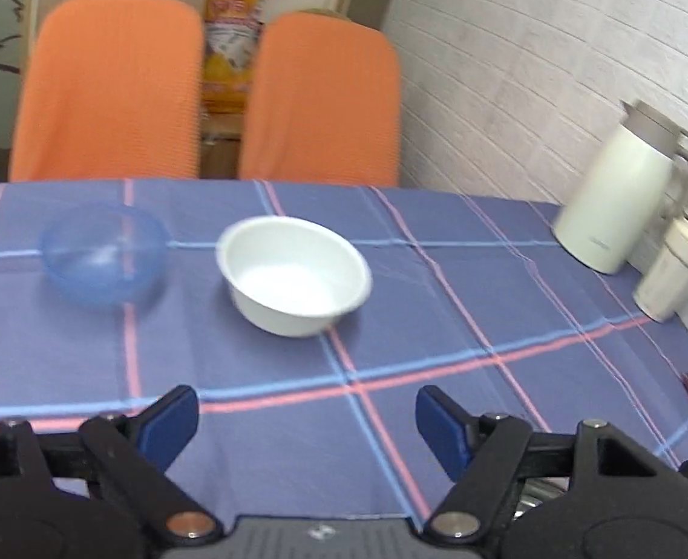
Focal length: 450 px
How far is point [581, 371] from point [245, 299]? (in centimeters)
About 34.3 cm.
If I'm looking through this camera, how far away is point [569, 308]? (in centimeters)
About 50.0 cm.
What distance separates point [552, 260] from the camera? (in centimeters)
About 58.3 cm.
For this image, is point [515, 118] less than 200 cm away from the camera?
Yep.
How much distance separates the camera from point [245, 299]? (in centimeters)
About 30.5 cm.
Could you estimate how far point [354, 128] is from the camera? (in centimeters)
About 97.1 cm.
